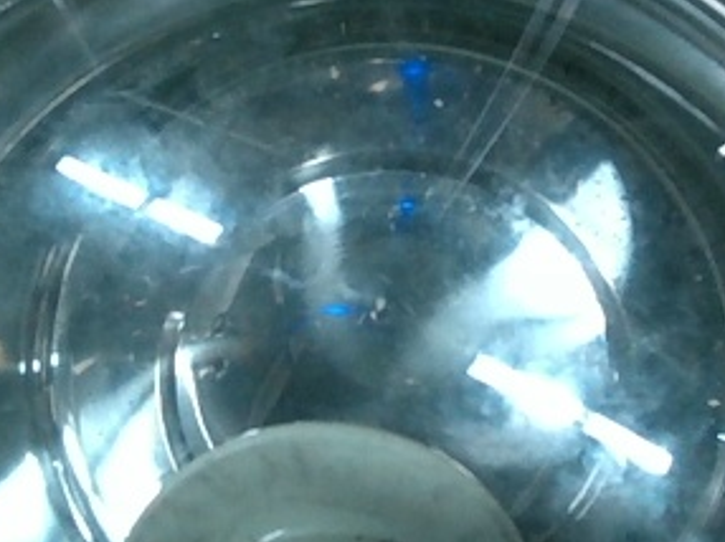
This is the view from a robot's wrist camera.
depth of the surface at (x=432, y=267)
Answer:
roughly 0.233 m
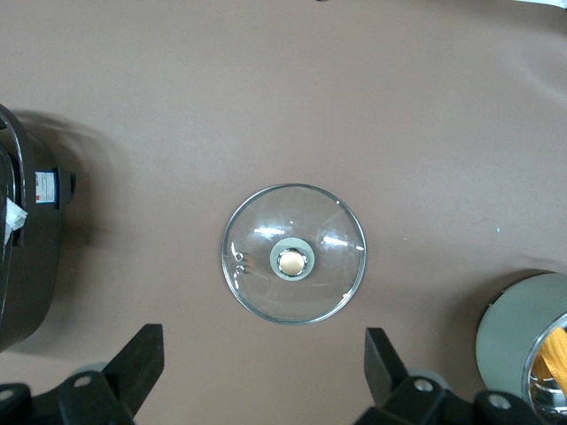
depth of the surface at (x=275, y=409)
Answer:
roughly 0.602 m
